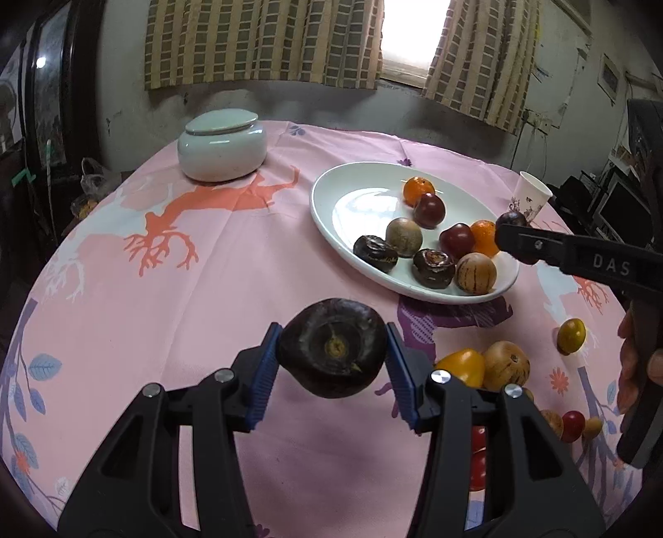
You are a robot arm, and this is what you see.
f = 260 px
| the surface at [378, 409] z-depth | 15 cm. |
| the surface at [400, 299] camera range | 21 cm. |
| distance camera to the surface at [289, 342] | 10 cm. |
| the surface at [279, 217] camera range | 27 cm. |
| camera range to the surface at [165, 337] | 16 cm. |
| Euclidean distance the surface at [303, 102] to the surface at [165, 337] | 96 cm. |
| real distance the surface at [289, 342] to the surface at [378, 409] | 10 cm. |
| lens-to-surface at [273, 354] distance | 10 cm. |
